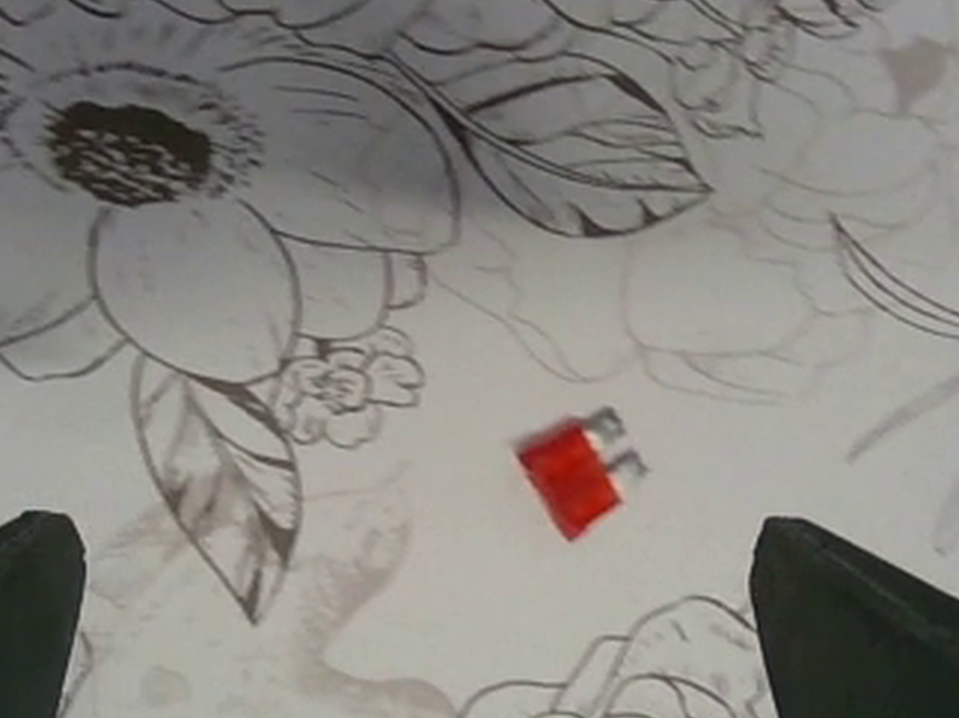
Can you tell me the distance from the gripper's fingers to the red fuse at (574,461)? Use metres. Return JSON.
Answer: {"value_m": 0.064}
